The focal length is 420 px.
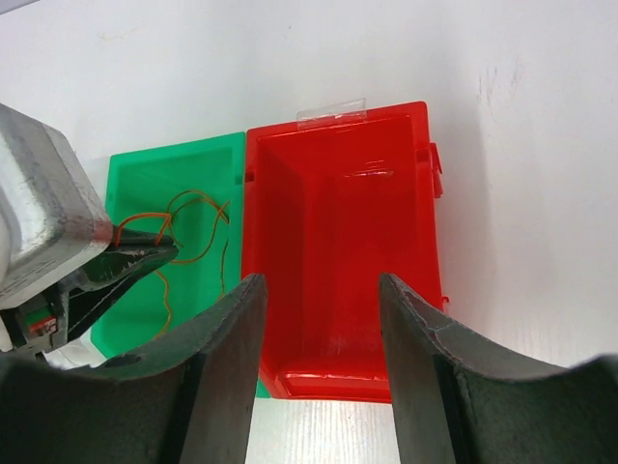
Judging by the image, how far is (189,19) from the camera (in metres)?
0.440

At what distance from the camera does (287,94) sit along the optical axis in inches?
14.75

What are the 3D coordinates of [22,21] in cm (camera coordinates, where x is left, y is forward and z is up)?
(37.1, 55.3, 27.3)

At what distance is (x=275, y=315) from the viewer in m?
0.280

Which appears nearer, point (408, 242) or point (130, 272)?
point (130, 272)

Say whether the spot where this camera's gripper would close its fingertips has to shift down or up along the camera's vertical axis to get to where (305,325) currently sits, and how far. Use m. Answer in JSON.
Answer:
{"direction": "down", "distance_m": 0.054}

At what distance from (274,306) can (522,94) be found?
0.767ft

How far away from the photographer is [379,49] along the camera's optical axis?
0.349 m

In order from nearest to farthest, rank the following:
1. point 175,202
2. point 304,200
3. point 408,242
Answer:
1. point 408,242
2. point 304,200
3. point 175,202

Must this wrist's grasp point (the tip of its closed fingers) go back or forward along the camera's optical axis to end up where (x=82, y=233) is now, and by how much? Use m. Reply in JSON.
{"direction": "back", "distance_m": 0.042}

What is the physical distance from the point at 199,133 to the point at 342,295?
0.211 metres

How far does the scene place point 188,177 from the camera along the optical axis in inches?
13.29

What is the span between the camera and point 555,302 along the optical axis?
263 mm

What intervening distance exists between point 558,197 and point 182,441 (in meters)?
0.288

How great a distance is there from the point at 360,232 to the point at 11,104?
48.2cm

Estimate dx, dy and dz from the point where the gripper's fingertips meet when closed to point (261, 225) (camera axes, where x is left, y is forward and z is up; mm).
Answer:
(34, 122, 21)

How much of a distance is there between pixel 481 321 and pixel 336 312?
0.103 metres

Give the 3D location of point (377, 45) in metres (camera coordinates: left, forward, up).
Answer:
(-0.058, 0.350, 0.157)

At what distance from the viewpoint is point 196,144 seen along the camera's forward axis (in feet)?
0.985

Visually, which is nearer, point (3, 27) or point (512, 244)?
point (512, 244)

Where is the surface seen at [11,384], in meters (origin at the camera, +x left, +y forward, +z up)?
(0.024, 0.035, -0.012)

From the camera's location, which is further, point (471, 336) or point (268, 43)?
point (268, 43)

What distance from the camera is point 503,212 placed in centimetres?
28.6

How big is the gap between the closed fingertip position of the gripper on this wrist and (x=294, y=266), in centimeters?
16.5

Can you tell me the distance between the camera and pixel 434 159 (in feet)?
0.822

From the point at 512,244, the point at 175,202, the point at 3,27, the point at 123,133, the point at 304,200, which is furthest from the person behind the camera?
the point at 3,27

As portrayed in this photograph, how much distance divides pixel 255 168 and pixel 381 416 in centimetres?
19.2
